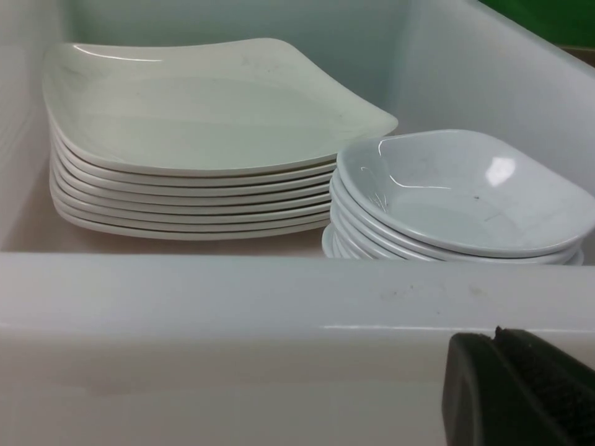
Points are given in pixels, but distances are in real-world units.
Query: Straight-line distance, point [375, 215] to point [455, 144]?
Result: 105 mm
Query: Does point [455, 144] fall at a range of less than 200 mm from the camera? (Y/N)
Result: N
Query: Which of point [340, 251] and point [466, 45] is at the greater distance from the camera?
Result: point [466, 45]
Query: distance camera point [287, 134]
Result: 446 mm
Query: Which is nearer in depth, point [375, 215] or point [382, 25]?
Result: point [375, 215]
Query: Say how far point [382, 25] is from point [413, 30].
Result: 33 mm
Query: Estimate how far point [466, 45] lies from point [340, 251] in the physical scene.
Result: 259 mm
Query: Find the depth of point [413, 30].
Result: 575 mm
